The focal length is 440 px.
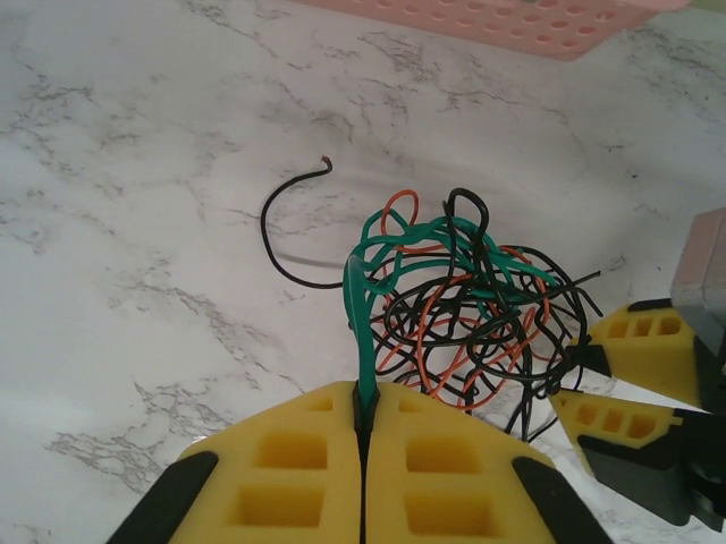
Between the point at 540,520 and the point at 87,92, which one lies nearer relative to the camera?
the point at 540,520

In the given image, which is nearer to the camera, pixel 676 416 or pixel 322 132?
pixel 676 416

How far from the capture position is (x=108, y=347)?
24.1 centimetres

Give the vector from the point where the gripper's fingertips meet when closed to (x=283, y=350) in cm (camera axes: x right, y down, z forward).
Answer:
(-4.5, 1.5, 15.5)

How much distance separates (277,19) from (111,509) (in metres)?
0.288

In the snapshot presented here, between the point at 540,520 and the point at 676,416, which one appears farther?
the point at 676,416

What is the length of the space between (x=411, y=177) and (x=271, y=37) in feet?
0.362

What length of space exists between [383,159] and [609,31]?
13.0 centimetres

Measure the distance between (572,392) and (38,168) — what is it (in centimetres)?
29.6

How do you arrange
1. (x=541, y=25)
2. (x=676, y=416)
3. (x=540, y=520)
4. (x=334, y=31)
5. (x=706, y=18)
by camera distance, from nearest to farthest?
(x=540, y=520) < (x=676, y=416) < (x=541, y=25) < (x=334, y=31) < (x=706, y=18)

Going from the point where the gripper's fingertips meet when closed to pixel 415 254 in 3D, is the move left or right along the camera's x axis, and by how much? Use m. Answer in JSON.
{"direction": "right", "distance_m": 0.028}

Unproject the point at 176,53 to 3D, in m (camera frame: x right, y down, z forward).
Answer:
(-0.102, -0.120, 0.242)

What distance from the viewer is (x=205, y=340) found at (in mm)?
246

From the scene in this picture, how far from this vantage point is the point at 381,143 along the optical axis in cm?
25.3

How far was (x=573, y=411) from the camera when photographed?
19.6cm

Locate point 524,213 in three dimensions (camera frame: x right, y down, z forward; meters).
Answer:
(0.097, -0.034, 0.262)

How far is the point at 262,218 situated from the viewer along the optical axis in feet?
0.808

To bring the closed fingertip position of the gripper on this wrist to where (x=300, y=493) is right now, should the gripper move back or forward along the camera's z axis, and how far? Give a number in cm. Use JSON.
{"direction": "back", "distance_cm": 3.6}

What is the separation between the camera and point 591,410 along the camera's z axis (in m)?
0.191

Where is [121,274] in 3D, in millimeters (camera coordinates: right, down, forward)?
(-131, 2, 241)

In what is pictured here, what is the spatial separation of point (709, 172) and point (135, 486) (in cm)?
38.8

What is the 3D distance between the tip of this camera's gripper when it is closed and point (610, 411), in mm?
138

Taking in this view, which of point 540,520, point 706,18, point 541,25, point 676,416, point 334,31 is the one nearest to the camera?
point 540,520

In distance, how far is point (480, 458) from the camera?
0.065 metres

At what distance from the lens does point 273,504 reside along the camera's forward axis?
6.1 centimetres

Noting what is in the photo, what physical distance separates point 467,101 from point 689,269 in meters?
0.164

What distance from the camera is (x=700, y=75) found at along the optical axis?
27.1cm
